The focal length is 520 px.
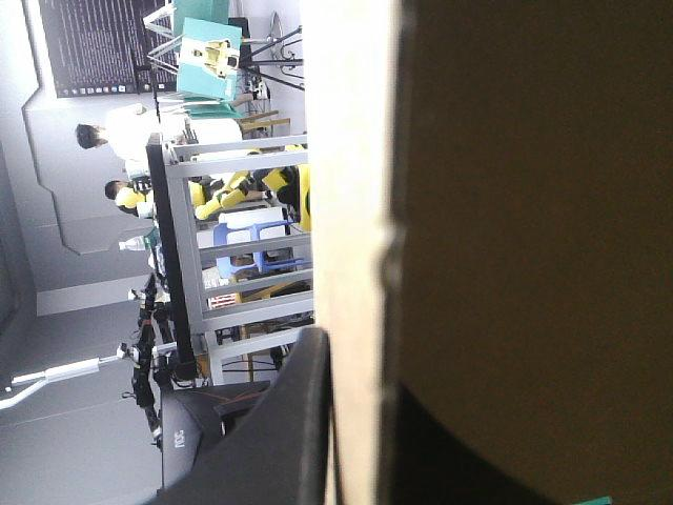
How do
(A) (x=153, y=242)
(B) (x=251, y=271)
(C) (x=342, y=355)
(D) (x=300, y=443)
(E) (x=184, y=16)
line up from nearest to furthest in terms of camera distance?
1. (D) (x=300, y=443)
2. (C) (x=342, y=355)
3. (A) (x=153, y=242)
4. (E) (x=184, y=16)
5. (B) (x=251, y=271)

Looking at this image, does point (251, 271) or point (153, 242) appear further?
point (251, 271)

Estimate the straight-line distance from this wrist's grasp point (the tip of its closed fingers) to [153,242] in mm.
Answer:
1684

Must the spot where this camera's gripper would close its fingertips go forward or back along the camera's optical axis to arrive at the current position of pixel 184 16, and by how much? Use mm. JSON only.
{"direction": "forward", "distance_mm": 2493}

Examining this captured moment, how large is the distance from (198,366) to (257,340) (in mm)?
207

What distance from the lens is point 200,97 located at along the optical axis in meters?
2.782

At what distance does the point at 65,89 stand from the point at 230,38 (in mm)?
2258

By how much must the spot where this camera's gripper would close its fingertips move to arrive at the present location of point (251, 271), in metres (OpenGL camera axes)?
(-0.562, -0.286, -3.503)

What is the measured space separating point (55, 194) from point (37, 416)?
1.822 meters

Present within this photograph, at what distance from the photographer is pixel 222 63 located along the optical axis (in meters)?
2.615

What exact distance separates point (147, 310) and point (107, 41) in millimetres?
3003

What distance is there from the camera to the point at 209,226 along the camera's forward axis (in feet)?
11.790

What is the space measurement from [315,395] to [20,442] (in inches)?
147.79

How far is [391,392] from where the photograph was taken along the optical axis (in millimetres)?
85

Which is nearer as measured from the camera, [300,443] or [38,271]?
[300,443]

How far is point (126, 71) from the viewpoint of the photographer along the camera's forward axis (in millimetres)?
4241

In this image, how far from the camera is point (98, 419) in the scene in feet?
10.530

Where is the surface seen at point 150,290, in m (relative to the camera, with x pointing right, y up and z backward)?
(-0.695, -0.247, -2.003)

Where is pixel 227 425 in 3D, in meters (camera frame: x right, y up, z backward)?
(-0.274, -0.522, -1.371)

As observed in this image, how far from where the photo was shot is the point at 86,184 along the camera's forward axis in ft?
14.284

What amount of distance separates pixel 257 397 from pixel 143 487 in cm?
176.6

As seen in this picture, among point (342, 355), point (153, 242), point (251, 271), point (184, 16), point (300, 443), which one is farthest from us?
point (251, 271)

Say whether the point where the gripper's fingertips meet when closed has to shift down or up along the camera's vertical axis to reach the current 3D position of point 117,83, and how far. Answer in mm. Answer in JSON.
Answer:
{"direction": "up", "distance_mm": 1191}

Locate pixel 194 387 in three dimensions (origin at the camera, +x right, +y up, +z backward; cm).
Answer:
(-42.9, -50.1, -162.5)

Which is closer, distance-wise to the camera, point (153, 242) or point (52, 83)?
point (153, 242)

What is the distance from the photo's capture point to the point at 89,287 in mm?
4537

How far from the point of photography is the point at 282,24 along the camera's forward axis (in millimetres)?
3419
